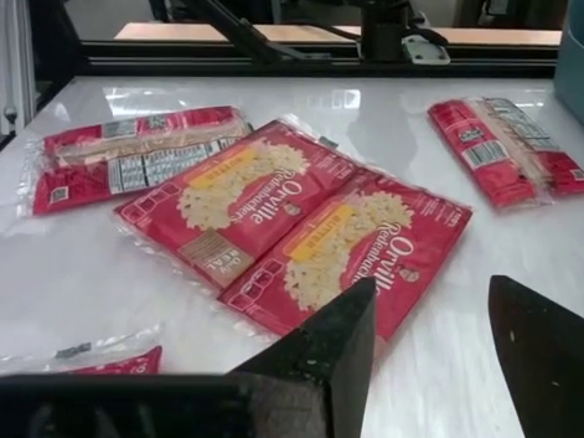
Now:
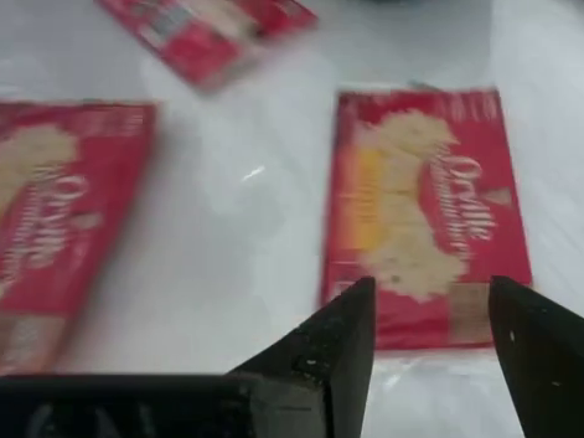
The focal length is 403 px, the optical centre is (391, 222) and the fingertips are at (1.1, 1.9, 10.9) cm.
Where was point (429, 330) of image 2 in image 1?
out of view
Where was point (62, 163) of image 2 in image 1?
[401, 226]
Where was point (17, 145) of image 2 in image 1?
[374, 202]
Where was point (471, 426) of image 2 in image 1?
out of view
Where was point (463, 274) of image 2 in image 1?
out of view
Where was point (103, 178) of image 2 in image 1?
[424, 248]
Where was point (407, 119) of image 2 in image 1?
out of view
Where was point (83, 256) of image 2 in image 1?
[404, 302]
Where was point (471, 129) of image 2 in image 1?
out of view
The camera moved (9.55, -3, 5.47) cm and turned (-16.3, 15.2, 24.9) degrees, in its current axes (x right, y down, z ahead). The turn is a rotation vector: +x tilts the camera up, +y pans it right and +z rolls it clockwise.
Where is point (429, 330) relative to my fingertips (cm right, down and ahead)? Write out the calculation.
Match in image 1: out of view, so can't triangulate
Depth ≈ 17.9 cm
Right of the camera = (x − centre x) × depth / focal length = (429 − 391) × 17.9 / 403 = 1.7 cm
Down from the camera = (y − centre y) × depth / focal length = (330 − 222) × 17.9 / 403 = 4.8 cm
From the fingertips = (right, down, depth) − fingertips = (1.7, 4.8, 17.9) − (1.1, 1.9, 10.9) = (0.6, 2.9, 7.0) cm
Is that point where the fingertips would close? no
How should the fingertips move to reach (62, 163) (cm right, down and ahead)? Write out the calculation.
Match in image 1: (401, 226)
Lens distortion: small
Corrected for the turn = (401, 226) rotated by (16.3, -15.2, -24.9) degrees = (268, 129)
Shift in x = 268 − 62 = 206 px
Pixels from centre = 268 − 391 = -123 px
Depth = (focal length × move right − pixels from centre × move ahead) / shift = (403 × 9.55 − (-123) × 5.47) / 206 = (3848.65 − (-672.81)) / 206 = 4521.46 / 206 = 21.9 cm
Right of the camera ≈ -18.1 cm
Down from the camera ≈ -3.3 cm
From the fingertips = (right, down, depth) − fingertips = (-18.1, -3.3, 21.9) − (1.1, 1.9, 10.9) = (-19.2, -5.2, 11.0) cm
Is that point where the fingertips would close? no
